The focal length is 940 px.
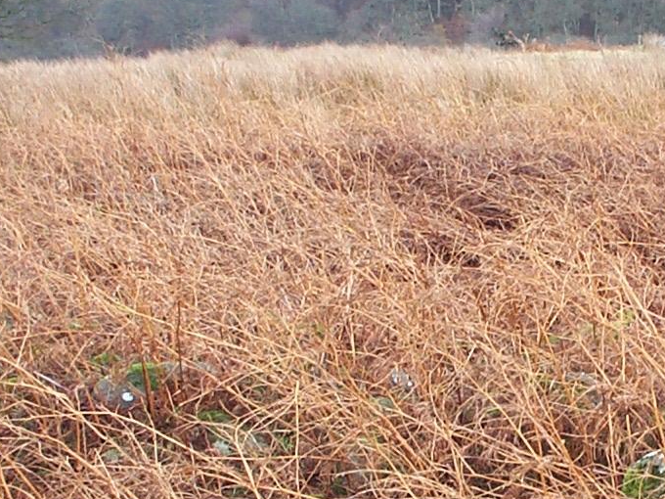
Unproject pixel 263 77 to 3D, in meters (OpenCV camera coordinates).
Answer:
(-0.55, -1.44, 8.45)

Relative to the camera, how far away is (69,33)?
1946 cm

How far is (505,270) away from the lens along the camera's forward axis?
3.45 m

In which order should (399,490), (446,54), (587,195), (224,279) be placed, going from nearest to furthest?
(399,490) → (224,279) → (587,195) → (446,54)

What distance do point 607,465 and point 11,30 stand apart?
15683mm

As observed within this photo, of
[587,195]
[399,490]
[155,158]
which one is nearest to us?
[399,490]

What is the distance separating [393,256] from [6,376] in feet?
4.73

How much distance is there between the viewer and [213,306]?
134 inches

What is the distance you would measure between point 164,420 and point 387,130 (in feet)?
11.2

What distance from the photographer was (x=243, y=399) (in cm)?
274

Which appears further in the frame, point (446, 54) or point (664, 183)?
point (446, 54)

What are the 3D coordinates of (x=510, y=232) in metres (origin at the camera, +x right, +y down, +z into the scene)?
(0.84, -0.08, 4.36)

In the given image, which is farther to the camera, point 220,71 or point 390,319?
point 220,71

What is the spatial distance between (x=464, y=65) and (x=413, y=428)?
646cm

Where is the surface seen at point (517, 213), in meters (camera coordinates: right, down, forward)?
(0.87, -0.17, 4.38)

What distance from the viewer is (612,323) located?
9.80 ft

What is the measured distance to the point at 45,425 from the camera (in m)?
2.90

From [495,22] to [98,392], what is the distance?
3913cm

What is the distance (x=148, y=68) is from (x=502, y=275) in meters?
6.39

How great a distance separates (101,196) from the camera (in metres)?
5.05

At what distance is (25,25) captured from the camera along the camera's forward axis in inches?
659

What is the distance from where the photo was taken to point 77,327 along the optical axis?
337cm

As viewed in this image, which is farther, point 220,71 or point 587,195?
point 220,71
